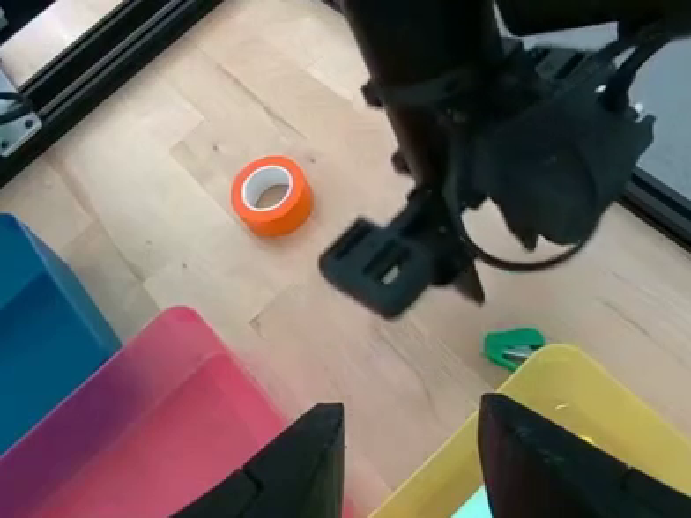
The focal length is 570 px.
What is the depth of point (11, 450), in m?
0.37
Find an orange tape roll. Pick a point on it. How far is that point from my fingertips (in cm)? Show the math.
Where the fingertips would meet: pixel (412, 419), depth ≈ 10.9 cm
Orange tape roll: pixel (275, 219), depth ≈ 44.2 cm
Forward = object depth - fingertip depth = 44.2 - 10.9 = 33.3 cm
Right of the fingertips ≈ -7.3 cm
Down from the fingertips ≈ -9.8 cm
Total distance = √(forward² + right² + down²) = √(33.3² + (-7.3)² + (-9.8)²) = 35.5 cm
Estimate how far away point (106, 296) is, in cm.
48.2
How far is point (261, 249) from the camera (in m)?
0.46
